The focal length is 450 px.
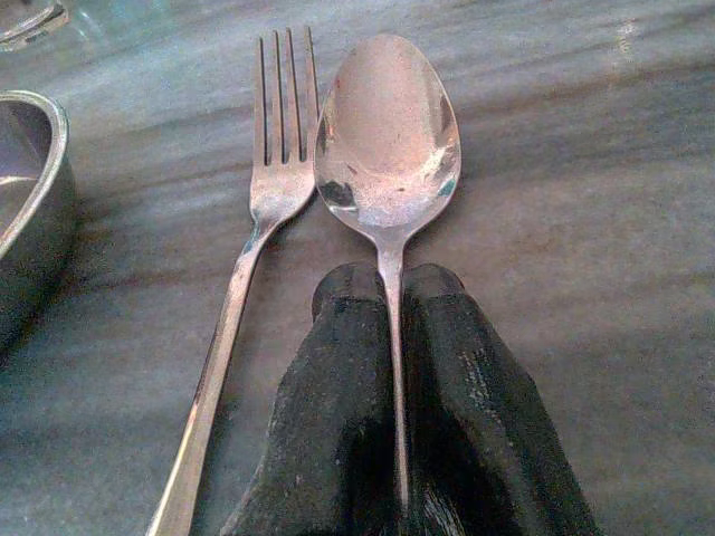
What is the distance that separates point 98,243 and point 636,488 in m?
0.14

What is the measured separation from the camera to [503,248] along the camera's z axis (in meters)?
0.10

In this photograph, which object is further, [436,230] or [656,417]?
[436,230]

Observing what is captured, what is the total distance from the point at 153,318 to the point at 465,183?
0.08m

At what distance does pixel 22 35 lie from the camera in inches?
11.18

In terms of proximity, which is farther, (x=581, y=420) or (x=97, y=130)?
(x=97, y=130)

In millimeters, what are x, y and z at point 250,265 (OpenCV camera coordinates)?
(-25, 1, 109)

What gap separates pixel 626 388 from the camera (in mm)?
73

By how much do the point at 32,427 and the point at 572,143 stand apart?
142 millimetres

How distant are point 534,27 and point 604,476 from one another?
13.8 centimetres

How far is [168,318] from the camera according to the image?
10.7cm

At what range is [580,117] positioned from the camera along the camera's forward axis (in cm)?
11.7

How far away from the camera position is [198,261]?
0.381 feet

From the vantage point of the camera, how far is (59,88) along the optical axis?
0.711 feet

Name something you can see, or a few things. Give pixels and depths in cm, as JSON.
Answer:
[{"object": "spoon", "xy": [387, 140], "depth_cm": 12.3}, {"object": "grey wood-grain table", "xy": [581, 168], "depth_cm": 10.7}, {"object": "fork", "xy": [259, 212], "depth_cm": 12.1}]

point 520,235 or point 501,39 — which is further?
point 501,39

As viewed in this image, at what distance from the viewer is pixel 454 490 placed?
0.06m

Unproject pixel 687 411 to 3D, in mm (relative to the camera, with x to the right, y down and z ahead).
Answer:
(52, 23, 70)
